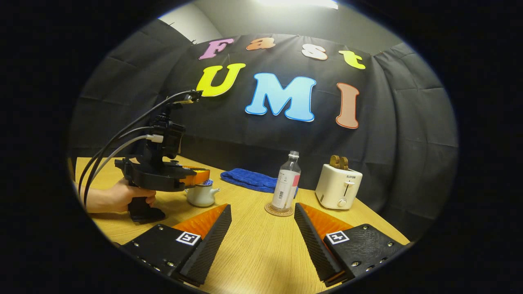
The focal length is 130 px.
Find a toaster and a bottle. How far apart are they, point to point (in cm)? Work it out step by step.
Toaster: pixel (338, 183), depth ≈ 35.2 cm
Bottle: pixel (289, 174), depth ≈ 31.4 cm
Offset in the image plane ≈ 18.4 cm
Depth offset = 35.2 - 31.4 = 3.8 cm
Total distance = sqrt(offset in the image plane^2 + depth offset^2) = sqrt(18.4^2 + 3.8^2) = 18.8 cm
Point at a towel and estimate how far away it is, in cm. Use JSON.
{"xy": [240, 177], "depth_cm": 50.9}
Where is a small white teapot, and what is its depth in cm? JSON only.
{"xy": [200, 194], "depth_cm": 26.5}
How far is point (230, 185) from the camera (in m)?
0.474
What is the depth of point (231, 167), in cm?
67.1
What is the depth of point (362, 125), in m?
0.554
